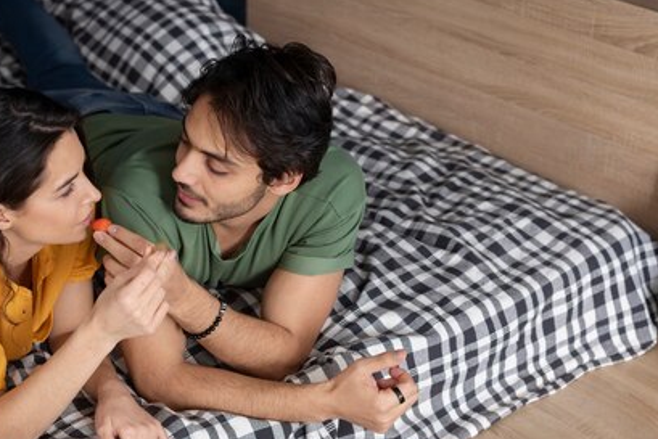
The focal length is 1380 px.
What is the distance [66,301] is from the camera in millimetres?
1920

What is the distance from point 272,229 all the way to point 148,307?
375mm

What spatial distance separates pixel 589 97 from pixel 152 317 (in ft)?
3.75

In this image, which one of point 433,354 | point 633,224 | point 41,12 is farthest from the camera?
point 41,12

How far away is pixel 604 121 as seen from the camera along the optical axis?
249cm

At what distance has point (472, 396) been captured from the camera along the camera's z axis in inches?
83.2

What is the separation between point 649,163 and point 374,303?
623 mm

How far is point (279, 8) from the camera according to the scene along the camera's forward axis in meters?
3.11

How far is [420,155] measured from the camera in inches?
102

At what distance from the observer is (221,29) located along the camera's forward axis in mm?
2890

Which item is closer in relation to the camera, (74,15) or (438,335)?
(438,335)

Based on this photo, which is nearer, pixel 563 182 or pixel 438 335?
pixel 438 335

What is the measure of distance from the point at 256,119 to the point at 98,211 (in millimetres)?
325

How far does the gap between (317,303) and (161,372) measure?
0.83ft

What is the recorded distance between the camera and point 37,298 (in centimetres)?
187

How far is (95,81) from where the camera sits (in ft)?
9.03

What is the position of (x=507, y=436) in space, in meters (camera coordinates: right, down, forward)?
(0.27, 0.33, 2.07)

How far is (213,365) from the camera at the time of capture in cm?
199

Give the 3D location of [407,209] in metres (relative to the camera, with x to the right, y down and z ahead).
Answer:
(0.14, -0.02, 2.37)

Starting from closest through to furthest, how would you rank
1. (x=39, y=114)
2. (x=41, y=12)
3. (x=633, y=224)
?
(x=39, y=114) → (x=633, y=224) → (x=41, y=12)

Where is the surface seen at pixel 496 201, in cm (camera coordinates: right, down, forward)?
(29, -3, 241)

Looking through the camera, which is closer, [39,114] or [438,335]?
[39,114]

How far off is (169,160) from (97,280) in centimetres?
27
